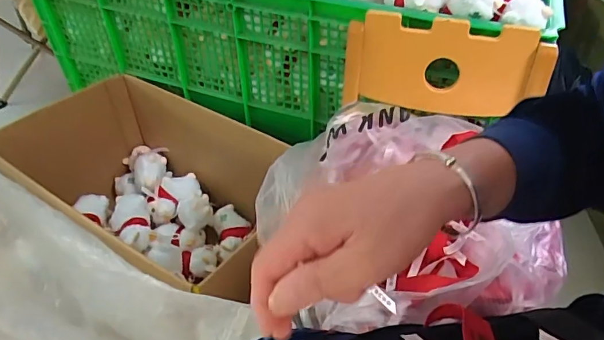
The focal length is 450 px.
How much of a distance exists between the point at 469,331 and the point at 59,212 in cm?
60.6

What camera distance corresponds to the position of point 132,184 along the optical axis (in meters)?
1.052

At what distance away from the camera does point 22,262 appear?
0.782 m

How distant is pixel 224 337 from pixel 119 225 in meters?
0.410

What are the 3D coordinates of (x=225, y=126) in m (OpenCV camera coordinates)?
(-0.143, -0.085, 0.878)

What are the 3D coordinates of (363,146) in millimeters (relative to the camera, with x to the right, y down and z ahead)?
(94, -36, 674)

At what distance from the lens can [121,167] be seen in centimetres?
106.5

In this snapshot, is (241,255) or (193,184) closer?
(241,255)

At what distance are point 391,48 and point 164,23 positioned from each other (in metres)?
0.447

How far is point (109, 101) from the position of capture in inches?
38.62

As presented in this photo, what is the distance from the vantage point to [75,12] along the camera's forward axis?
92.1cm

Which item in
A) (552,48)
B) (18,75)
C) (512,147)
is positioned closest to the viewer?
(512,147)

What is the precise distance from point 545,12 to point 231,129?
56.7cm

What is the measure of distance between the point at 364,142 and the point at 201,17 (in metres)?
0.381

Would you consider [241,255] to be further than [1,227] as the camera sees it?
No

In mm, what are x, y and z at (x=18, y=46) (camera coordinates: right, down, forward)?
(-762, -337, 1295)

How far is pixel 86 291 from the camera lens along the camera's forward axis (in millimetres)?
680

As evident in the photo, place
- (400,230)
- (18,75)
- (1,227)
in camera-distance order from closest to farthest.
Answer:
(400,230) → (1,227) → (18,75)

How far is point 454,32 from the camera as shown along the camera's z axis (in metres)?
0.591

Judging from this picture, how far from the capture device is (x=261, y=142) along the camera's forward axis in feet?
2.744

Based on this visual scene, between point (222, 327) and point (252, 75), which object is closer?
point (222, 327)

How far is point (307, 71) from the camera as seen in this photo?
785 mm

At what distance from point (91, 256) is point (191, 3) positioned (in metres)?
0.438
